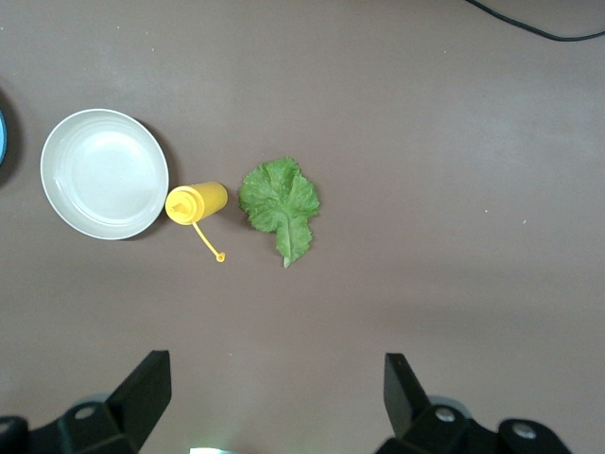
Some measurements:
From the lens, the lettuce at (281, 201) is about 56.6 cm away.
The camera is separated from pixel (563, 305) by 60.2 cm.
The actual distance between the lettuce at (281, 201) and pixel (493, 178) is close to 33.3 cm.
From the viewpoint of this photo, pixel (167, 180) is 55.8 cm away.
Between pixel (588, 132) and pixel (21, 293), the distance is 95.4 cm.
